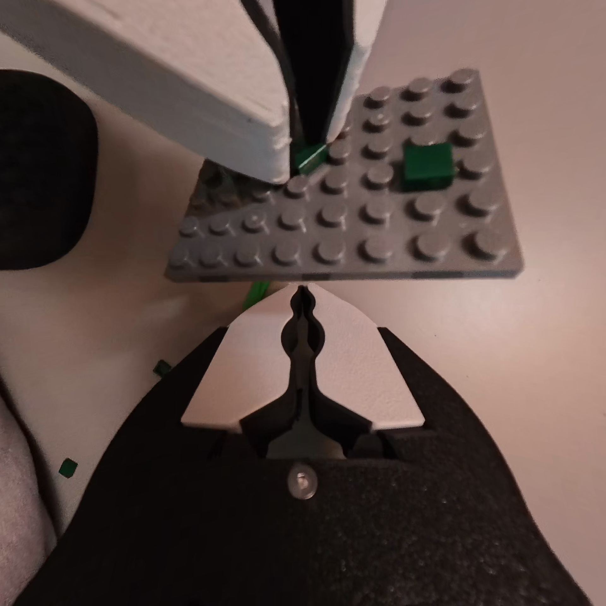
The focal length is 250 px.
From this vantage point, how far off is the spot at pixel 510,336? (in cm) around 13.7 centimetres
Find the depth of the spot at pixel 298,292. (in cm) around 11.7 centimetres
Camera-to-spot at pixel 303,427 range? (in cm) around 14.6 centimetres
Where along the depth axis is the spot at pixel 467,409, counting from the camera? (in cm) around 6.7 centimetres
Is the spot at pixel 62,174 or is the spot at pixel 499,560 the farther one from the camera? the spot at pixel 62,174
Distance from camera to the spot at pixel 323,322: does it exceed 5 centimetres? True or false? true
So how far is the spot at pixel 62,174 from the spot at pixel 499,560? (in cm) around 24.3 centimetres
